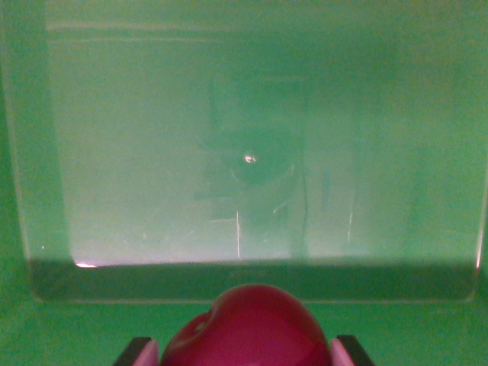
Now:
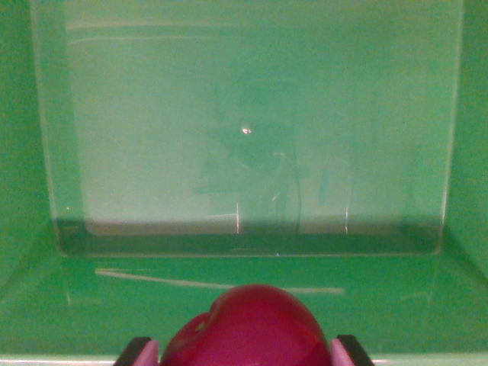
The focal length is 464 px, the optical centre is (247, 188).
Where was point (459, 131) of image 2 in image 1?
out of view
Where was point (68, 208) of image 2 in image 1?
[44, 247]
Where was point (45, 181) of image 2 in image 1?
[15, 216]
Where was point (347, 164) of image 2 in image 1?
[367, 198]
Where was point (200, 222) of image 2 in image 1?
[196, 263]
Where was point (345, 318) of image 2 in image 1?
out of view
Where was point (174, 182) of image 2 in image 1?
[166, 218]
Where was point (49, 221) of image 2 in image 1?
[21, 262]
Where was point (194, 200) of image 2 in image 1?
[188, 238]
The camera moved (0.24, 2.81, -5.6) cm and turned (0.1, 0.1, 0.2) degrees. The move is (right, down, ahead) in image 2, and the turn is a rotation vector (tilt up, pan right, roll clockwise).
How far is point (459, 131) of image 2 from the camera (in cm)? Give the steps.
In image 1: out of view, so can't triangulate
Estimated depth ~ 38.3 cm
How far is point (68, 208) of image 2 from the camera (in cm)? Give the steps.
In image 1: (44, 247)
Lens distortion: small
With the camera's turn undone = (44, 247) rotated by (-0.1, -0.1, -0.2) degrees = (43, 249)
Shift in y = 249 - 208 = 41 px
Pixels from centre = 249 - 188 = 61 px
Depth = (focal length * move down - pixels from centre * move ahead) / shift = (464 * 2.81 - 61 * (-5.6)) / 41 = (1303.84 - (-341.6)) / 41 = 1645.44 / 41 = 40.1 cm
